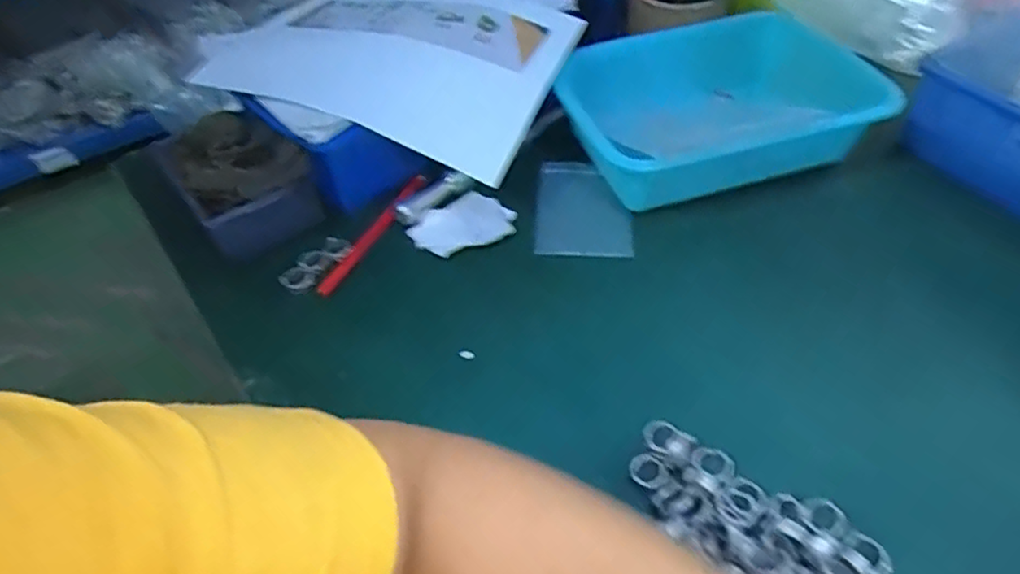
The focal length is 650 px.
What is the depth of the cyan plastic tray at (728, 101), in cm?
58.2
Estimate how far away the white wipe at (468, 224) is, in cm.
56.6
